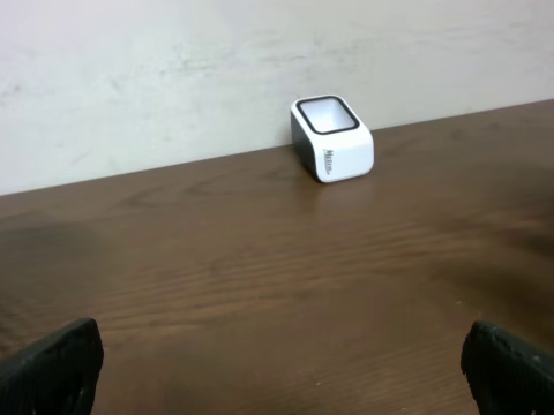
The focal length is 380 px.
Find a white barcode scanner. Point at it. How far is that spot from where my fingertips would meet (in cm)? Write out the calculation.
Where the fingertips would meet: at (276, 340), depth ≈ 9.5 cm
White barcode scanner: at (331, 136), depth ≈ 49.6 cm
Forward = object depth - fingertip depth = 49.6 - 9.5 = 40.1 cm
Right of the fingertips ≈ 6.9 cm
Down from the fingertips ≈ -12.9 cm
Straight-line distance = sqrt(forward^2 + right^2 + down^2) = sqrt(40.1^2 + 6.9^2 + (-12.9)^2) = 42.7 cm
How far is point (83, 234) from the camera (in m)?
0.446
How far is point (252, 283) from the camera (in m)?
0.359
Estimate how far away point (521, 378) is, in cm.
7.3
